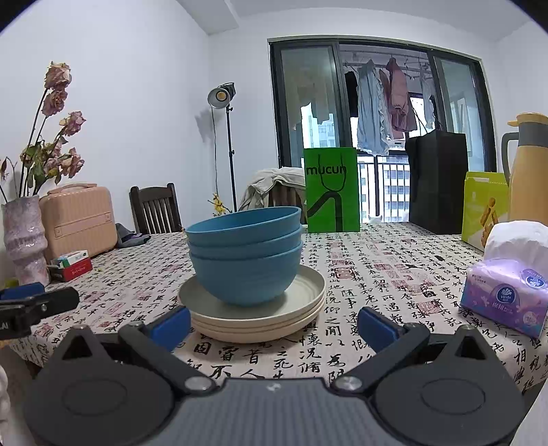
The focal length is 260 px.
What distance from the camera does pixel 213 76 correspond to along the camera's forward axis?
224.4 cm

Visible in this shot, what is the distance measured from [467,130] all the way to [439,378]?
3.316 metres

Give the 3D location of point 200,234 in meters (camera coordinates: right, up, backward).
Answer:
(-0.083, -0.012, -0.281)

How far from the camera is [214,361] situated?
0.804 ft

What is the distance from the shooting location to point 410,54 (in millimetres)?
2296

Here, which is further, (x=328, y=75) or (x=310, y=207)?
(x=328, y=75)

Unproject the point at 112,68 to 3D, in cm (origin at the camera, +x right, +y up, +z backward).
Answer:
(-86.8, 87.3, -100.0)

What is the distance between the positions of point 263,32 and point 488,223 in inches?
105.29

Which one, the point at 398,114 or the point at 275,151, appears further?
the point at 398,114

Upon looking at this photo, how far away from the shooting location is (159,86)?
1.461 metres

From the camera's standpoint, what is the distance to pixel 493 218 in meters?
0.458

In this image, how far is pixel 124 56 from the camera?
1077 mm

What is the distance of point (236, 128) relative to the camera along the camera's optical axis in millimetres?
2268

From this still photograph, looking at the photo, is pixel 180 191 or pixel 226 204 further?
pixel 226 204

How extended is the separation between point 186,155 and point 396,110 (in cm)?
250.2

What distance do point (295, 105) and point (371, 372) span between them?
265.0 centimetres

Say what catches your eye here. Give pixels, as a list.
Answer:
- tissue pack [504, 296]
- cream plates [252, 314]

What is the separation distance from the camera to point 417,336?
7.2 cm
